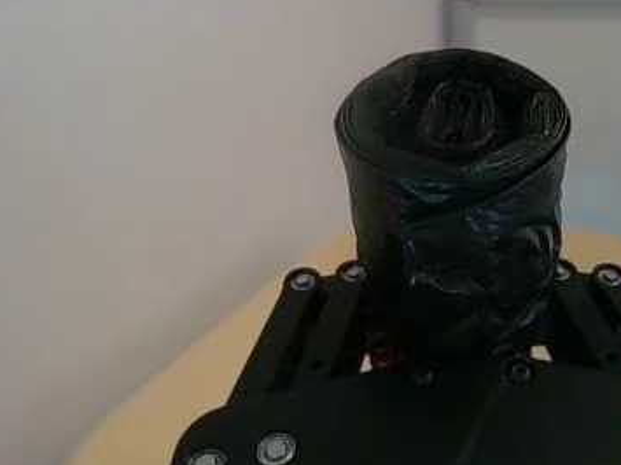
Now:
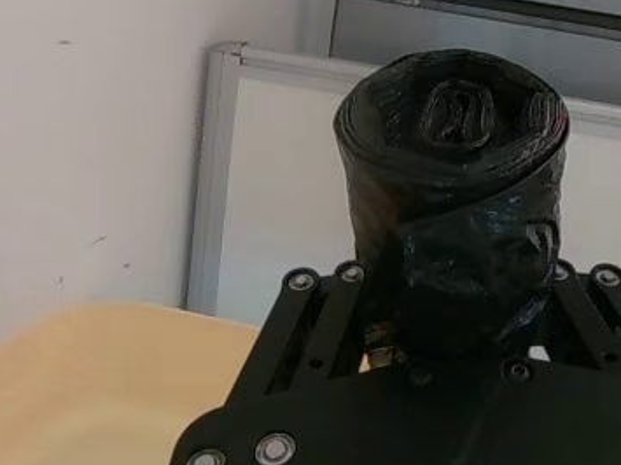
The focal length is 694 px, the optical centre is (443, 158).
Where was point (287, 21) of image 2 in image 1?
out of view
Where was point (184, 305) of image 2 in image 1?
hidden
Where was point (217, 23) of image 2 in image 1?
out of view
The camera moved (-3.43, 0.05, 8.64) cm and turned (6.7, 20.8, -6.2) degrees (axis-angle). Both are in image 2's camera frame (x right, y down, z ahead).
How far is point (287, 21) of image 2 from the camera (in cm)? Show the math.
Match in image 1: out of view, so can't triangulate
Depth ≈ 85.6 cm
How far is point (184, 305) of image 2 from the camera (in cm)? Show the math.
Match in image 1: hidden, so can't triangulate
Depth ≈ 72.7 cm
